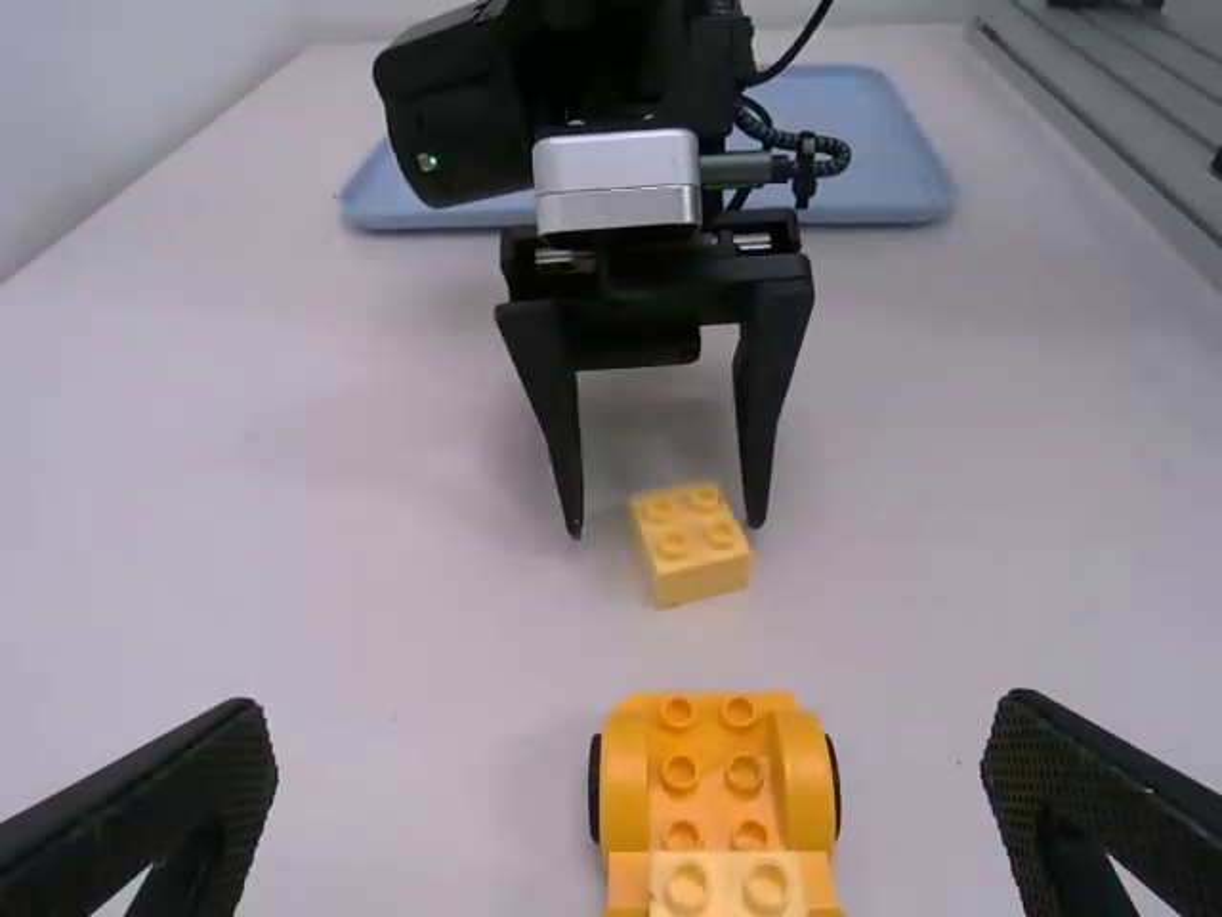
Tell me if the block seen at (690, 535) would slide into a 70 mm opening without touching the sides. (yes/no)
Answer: Yes
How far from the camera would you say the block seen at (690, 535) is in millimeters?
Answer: Looks like 247 mm.
